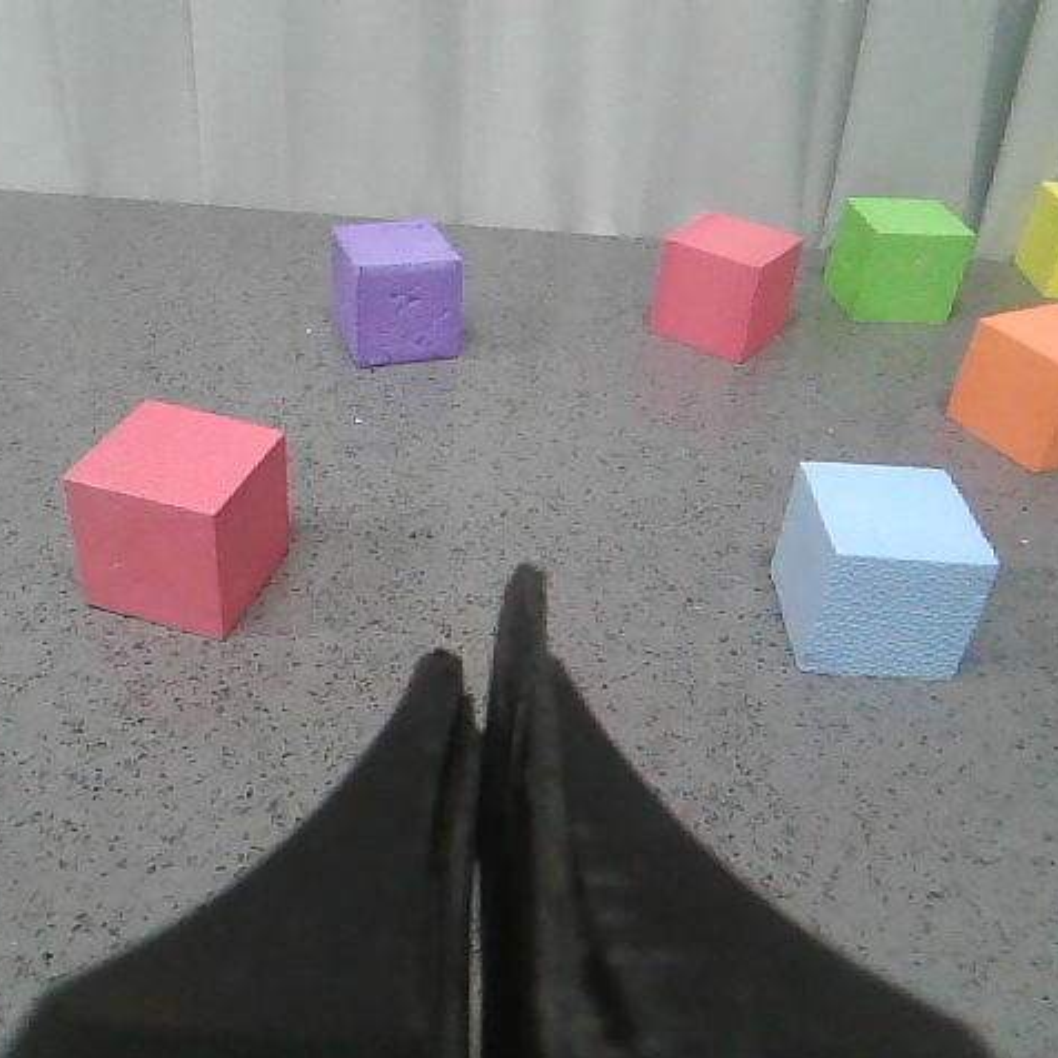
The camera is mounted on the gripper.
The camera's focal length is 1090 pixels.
After spinning the image half a turn, is the pink cube at x=176, y=501 on the right-hand side?
yes
A box must be placed so both the blue block at x=883, y=565 and the pink cube at x=176, y=501 are to its right in the image. Which one should it sit just beside, the pink cube at x=176, y=501 or the blue block at x=883, y=565?
the pink cube
